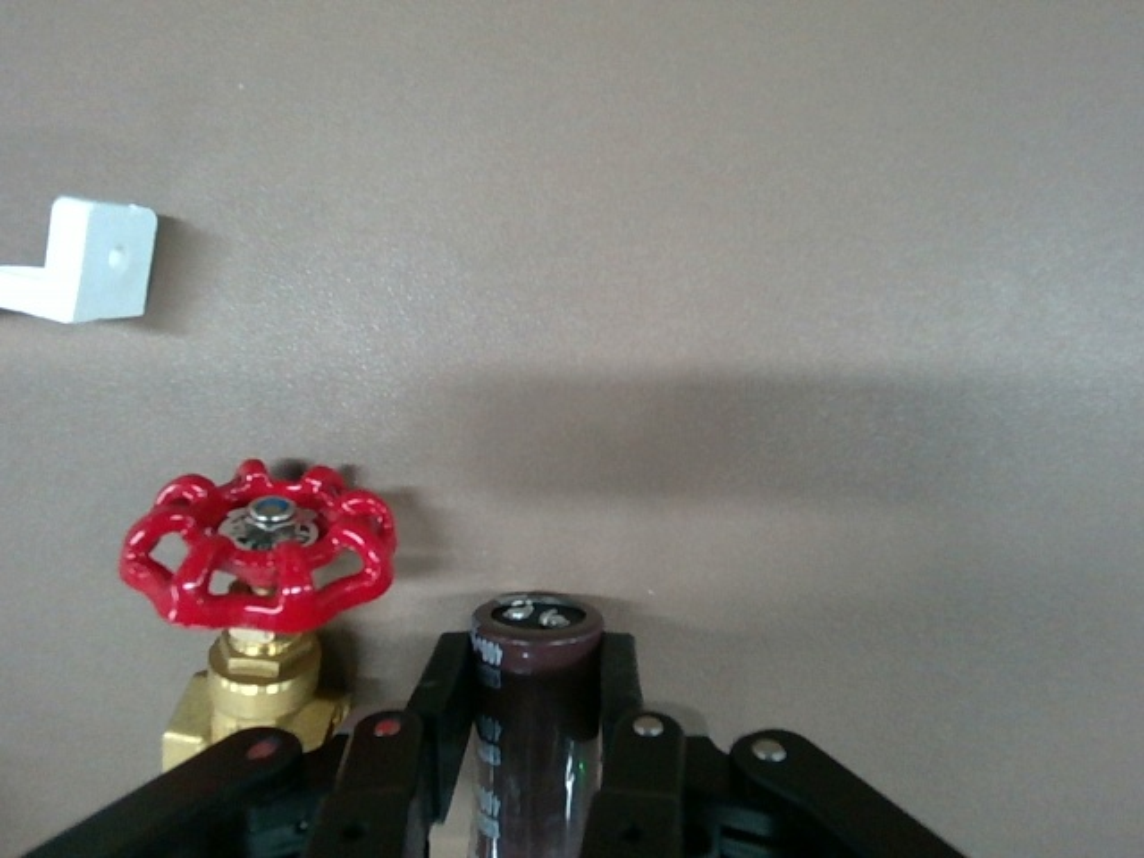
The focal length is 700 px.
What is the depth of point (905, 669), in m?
0.173
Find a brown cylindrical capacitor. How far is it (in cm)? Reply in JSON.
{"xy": [533, 639], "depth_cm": 14.3}
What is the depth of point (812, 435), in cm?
16.7
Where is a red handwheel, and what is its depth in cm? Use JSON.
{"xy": [260, 528], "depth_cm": 13.8}
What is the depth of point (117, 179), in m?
0.162
